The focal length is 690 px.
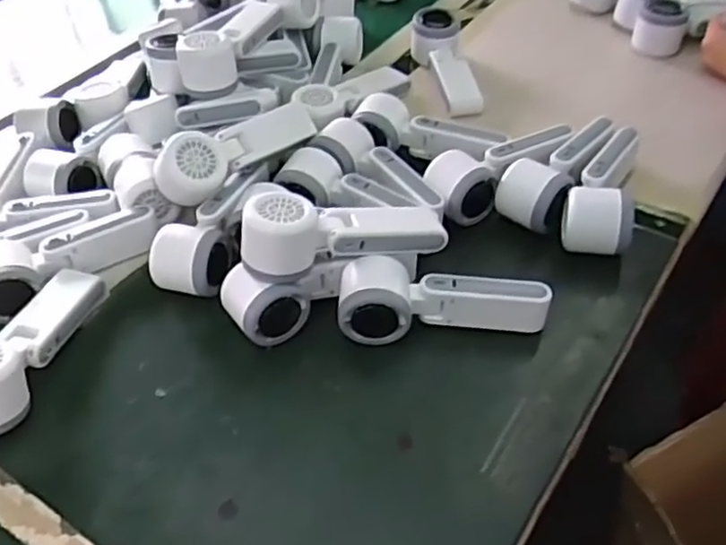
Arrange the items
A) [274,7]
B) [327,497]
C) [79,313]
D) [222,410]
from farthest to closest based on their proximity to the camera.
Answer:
[274,7] > [79,313] > [222,410] > [327,497]

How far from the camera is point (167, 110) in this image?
73.2cm

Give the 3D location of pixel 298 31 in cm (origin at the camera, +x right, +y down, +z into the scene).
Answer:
(-8.2, -30.2, 86.8)

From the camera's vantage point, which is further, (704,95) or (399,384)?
(704,95)

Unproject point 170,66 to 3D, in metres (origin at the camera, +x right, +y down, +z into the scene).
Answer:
(-0.205, -0.219, 0.737)

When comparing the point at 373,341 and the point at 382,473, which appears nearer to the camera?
the point at 382,473

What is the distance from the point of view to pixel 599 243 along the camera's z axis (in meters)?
0.60

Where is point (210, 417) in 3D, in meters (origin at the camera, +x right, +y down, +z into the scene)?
(-0.117, 0.110, 0.527)

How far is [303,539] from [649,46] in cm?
71.7

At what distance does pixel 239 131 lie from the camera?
657mm

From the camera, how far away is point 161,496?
18.98 inches

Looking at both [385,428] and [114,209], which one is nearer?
[385,428]

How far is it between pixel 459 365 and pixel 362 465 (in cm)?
12.2

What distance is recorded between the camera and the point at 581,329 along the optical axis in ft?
1.86

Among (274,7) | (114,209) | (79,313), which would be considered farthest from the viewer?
(274,7)

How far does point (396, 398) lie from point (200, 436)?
0.493ft

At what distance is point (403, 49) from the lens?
88.4 centimetres

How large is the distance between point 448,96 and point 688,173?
0.885ft

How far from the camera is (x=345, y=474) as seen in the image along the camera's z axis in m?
0.48

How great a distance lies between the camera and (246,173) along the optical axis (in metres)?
0.66

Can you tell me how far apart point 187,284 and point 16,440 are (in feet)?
0.57

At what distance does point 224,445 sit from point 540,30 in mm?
682

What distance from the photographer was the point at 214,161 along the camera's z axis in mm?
620
